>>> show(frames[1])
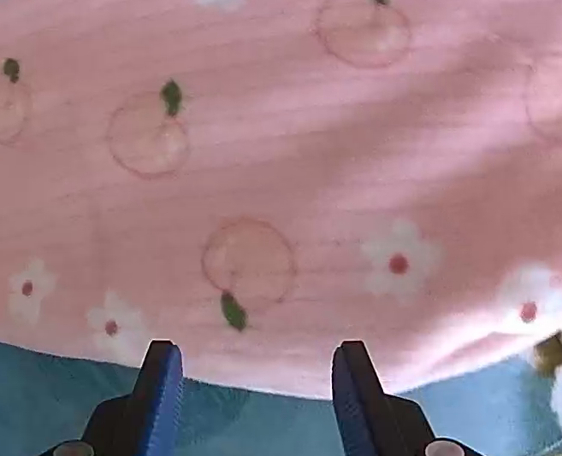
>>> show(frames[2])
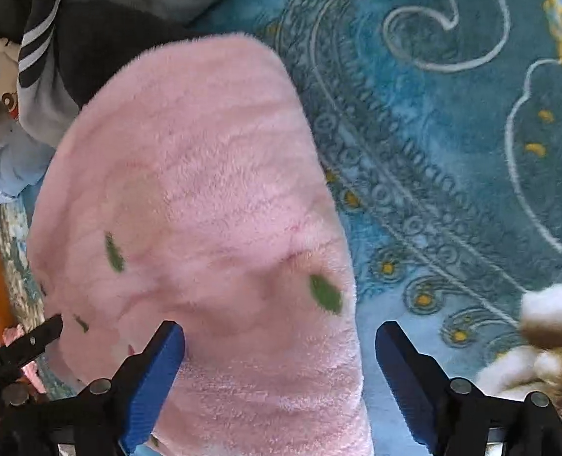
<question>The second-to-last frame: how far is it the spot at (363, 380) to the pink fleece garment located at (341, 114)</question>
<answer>14.8 cm</answer>
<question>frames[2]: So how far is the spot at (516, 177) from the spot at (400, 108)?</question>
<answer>8.0 cm</answer>
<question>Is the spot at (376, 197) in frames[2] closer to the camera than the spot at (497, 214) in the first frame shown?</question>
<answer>yes</answer>
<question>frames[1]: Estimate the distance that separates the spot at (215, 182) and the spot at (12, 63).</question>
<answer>13.9 cm</answer>
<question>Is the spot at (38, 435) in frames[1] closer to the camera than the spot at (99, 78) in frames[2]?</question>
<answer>no</answer>
